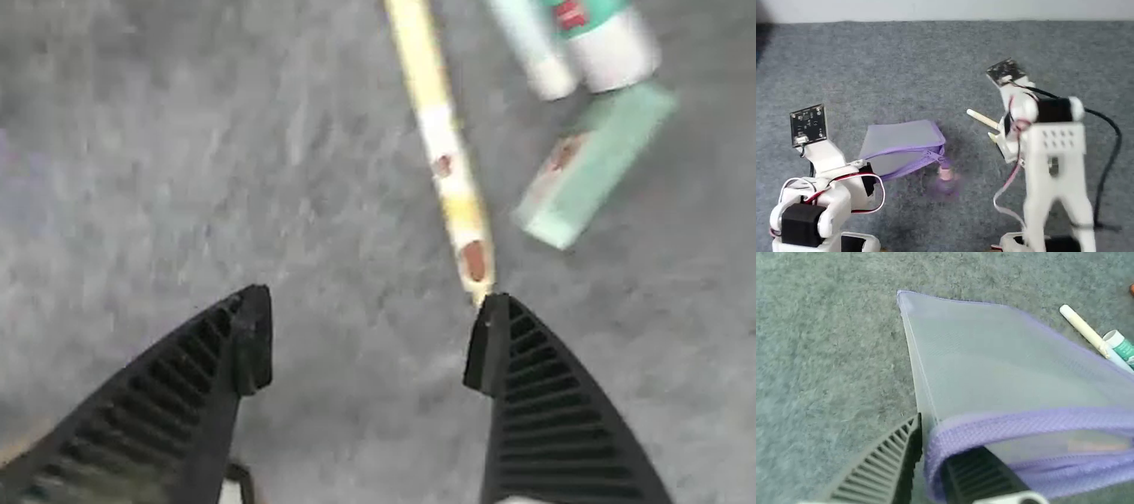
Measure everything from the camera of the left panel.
length (the small green block at <587, 162>):
61 millimeters.
the small green block at <587, 162> width:
23 millimeters.
line length the cream pen at <422, 96> to the small green block at <587, 162>:
58 millimeters.
the small green block at <587, 162> z-depth:
224 millimeters.
